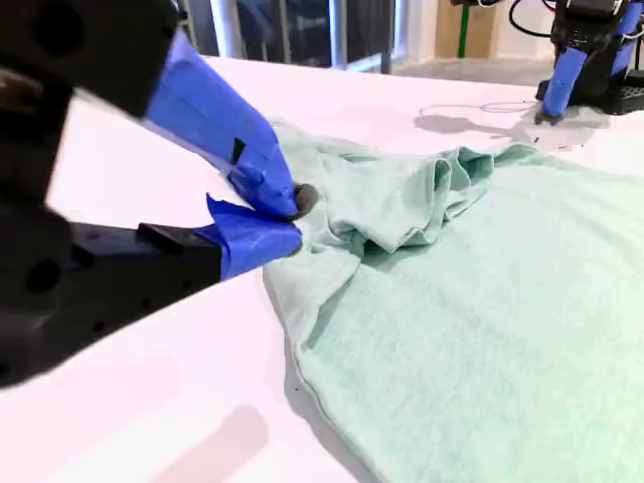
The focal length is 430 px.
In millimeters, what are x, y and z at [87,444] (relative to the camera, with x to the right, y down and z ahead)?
(-76, 69, 131)

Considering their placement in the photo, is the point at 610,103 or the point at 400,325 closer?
the point at 400,325

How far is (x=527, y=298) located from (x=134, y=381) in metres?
0.153

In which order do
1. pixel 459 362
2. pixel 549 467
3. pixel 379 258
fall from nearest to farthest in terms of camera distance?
pixel 549 467 < pixel 459 362 < pixel 379 258

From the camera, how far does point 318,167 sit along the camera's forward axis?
0.295 m

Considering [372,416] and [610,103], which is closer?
[372,416]

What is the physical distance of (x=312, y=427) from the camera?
0.134 m

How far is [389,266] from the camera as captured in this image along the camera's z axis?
20.2 cm

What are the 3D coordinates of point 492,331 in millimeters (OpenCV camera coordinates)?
(55, 41, 164)

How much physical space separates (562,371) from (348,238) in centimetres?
11.1

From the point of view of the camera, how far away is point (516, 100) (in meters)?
0.499

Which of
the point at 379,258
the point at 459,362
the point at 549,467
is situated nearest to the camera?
the point at 549,467

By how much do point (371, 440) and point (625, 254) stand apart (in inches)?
6.25

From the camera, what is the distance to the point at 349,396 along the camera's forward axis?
13.8 cm

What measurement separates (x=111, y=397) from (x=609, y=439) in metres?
0.152

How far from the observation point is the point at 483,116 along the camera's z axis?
1.484 ft

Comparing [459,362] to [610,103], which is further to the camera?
[610,103]

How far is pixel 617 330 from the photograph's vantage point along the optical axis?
0.537 ft

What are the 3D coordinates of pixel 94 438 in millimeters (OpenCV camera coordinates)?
(-75, 68, 133)

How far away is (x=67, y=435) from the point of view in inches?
5.28

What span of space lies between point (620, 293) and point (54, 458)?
0.209m

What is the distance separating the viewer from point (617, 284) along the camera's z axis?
0.188 metres

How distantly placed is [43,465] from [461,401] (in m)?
0.122
